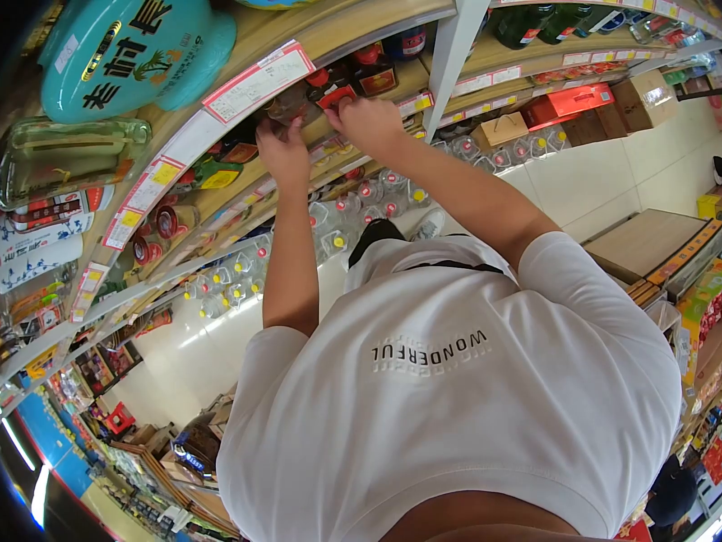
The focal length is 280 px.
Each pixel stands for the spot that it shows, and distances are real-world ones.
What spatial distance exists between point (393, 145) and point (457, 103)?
45.2cm

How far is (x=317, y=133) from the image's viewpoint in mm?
445

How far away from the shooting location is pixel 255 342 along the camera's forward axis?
14.09 inches

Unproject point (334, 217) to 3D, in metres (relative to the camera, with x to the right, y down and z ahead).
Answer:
(-0.137, -0.272, 1.387)

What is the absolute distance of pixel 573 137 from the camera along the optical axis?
105.0 centimetres

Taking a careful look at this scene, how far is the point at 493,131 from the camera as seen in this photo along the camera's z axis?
2.993 feet

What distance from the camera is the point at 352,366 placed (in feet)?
0.768

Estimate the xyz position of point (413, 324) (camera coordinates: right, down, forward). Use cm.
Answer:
(5.1, 5.2, 26.6)

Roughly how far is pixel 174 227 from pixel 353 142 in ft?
1.248

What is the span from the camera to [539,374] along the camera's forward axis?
0.528 feet

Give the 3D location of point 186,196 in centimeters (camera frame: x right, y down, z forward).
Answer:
(-39.5, -16.4, 51.7)

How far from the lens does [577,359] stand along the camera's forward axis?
153 mm

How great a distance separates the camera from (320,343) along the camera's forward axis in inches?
10.90

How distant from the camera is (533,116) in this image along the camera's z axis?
846 mm
